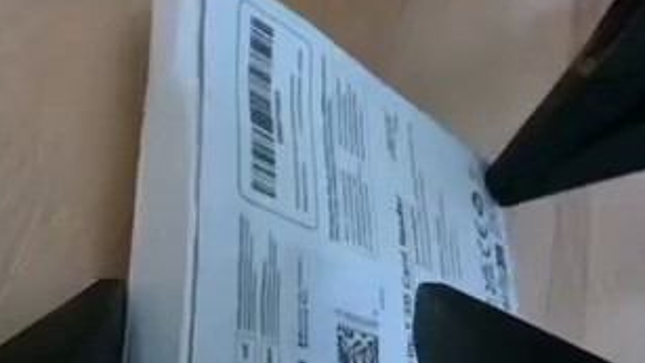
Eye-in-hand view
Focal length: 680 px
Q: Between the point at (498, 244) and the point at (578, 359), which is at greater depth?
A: The point at (498, 244) is more distant.
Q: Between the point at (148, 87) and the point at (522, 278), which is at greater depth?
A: The point at (522, 278) is more distant.
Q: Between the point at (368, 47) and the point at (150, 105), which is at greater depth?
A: The point at (368, 47) is more distant.
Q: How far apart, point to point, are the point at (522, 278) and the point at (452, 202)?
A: Roughly 5.6 centimeters in a straight line.
